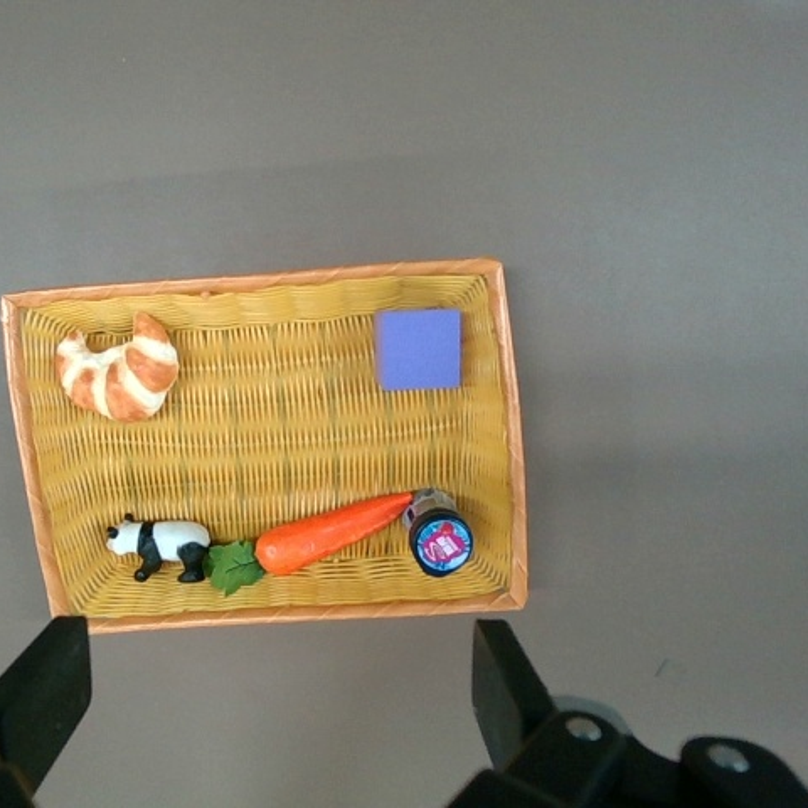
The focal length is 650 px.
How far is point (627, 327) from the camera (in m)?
0.57
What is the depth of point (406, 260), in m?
0.56
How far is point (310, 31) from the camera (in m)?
0.54
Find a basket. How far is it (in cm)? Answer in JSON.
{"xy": [276, 430], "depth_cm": 57.6}
